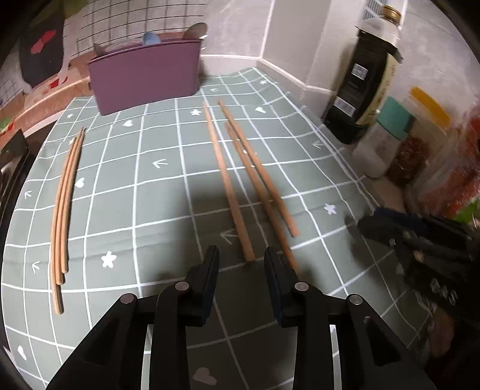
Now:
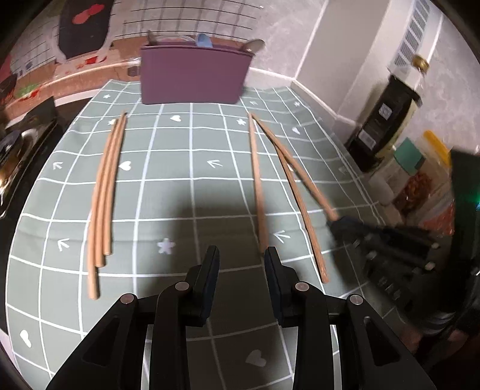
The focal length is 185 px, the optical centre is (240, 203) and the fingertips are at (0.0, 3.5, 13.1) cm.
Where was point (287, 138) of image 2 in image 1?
[249, 120]
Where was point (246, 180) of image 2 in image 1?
[195, 175]
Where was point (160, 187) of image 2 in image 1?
[107, 198]
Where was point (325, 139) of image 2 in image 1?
[295, 114]
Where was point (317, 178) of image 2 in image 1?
[286, 158]
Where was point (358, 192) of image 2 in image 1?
[338, 168]
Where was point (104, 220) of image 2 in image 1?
[61, 240]
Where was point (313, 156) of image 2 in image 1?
[281, 134]
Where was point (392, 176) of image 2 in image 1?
[380, 144]
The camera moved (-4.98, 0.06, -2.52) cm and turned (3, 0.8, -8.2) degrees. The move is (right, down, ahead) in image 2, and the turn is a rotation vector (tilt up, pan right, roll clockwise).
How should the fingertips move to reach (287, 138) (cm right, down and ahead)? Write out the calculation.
In image 1: (249, 120)
Lens distortion: too large to triangulate
Estimated depth ≈ 27.6 cm
Right of the camera ≈ 7.5 cm
Down from the camera ≈ -10.3 cm
From the fingertips = (right, down, depth) − fingertips = (7.5, -10.3, 27.6) − (0.0, 3.5, 13.1) = (7.5, -13.8, 14.5) cm
Between the fingers? no
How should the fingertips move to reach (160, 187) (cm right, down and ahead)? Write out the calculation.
In image 1: (107, 198)
Lens distortion: too large to triangulate
Estimated depth ≈ 16.4 cm
Right of the camera ≈ -7.7 cm
Down from the camera ≈ -1.5 cm
From the fingertips = (right, down, depth) − fingertips = (-7.7, -1.5, 16.4) − (0.0, 3.5, 13.1) = (-7.7, -5.0, 3.3) cm
Between the fingers? no
